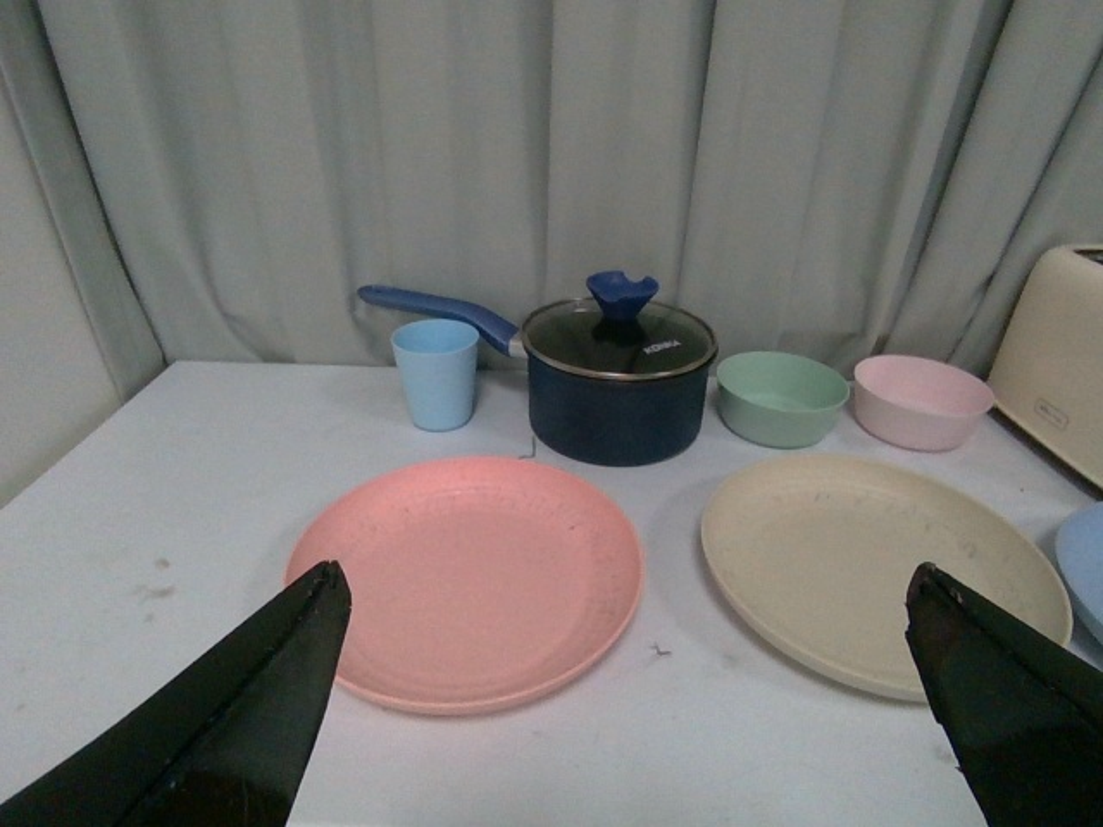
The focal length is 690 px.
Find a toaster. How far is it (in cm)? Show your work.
Location: (1046, 369)
Edge pixels: (1045, 254), (1045, 447)
Size in the image = 447 − 254 = 193 px
Real size ≈ 17.3 cm
Depth = focal length × real size ÷ size in the image = 690 × 17.3 ÷ 193 = 61.8 cm
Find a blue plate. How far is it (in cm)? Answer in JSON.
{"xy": [1081, 533], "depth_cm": 49.7}
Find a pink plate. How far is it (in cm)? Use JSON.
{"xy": [492, 567], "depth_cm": 46.8}
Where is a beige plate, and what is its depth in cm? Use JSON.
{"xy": [817, 538], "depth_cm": 49.7}
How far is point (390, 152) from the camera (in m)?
0.589
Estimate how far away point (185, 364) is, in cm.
72.8
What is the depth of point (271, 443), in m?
0.604
